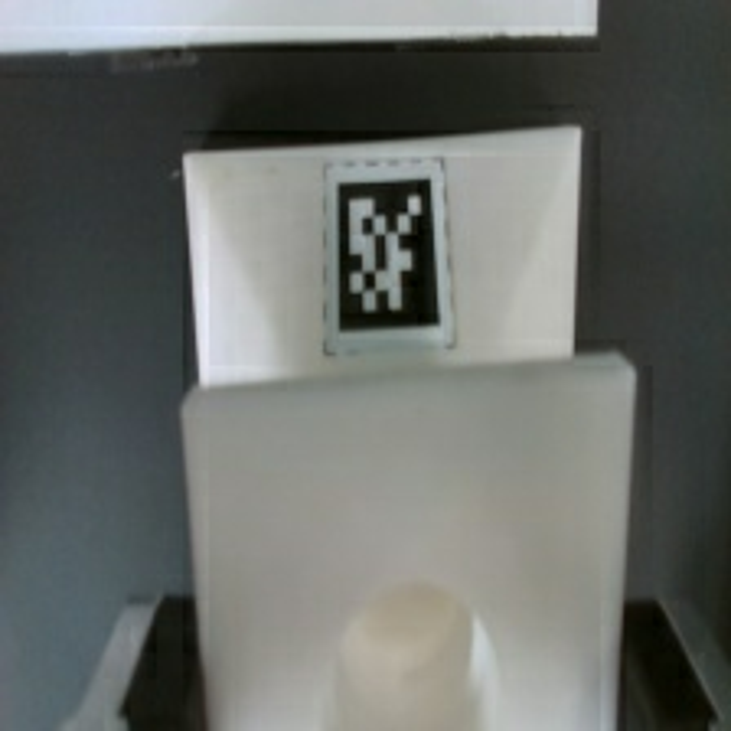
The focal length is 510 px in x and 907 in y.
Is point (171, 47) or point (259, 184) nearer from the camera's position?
point (259, 184)

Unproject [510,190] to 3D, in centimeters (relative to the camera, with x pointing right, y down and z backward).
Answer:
(3.0, -2.0, -10.9)

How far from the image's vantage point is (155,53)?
0.384 feet

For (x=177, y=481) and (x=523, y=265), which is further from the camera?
(x=177, y=481)

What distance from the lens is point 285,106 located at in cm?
12.0

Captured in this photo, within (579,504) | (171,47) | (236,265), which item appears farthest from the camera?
(171,47)

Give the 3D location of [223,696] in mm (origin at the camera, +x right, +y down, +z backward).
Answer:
(-17, 22, -60)

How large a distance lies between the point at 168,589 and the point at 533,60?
0.118 m

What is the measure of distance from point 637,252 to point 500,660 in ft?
0.300

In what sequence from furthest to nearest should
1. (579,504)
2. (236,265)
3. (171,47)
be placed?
1. (171,47)
2. (236,265)
3. (579,504)

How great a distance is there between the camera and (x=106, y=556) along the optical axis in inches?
5.26

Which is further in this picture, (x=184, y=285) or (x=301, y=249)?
(x=184, y=285)

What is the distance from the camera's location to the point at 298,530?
0.189ft

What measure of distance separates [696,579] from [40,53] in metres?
0.181

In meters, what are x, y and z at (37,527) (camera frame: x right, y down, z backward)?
(-0.085, 0.024, -0.132)

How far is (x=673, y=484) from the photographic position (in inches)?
5.41

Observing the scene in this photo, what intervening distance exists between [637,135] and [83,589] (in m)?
0.153

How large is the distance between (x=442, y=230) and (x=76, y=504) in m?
0.099

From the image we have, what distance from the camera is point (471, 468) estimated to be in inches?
2.24

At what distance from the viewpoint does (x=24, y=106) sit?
0.118m

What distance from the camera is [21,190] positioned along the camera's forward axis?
0.120 meters

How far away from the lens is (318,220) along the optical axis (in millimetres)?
106

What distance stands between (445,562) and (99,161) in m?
0.102
